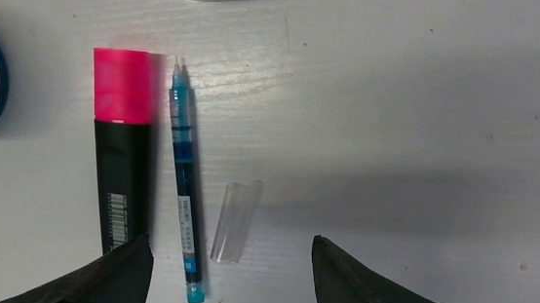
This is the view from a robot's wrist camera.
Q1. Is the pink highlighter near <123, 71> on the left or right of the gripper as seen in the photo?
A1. left

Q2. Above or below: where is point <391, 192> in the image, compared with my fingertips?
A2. above

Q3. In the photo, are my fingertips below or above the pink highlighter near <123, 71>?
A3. below

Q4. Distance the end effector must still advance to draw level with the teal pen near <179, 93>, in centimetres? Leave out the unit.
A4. 6.8

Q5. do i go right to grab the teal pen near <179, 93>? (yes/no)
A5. no

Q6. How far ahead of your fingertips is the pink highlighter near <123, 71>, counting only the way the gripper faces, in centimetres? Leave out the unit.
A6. 6.9

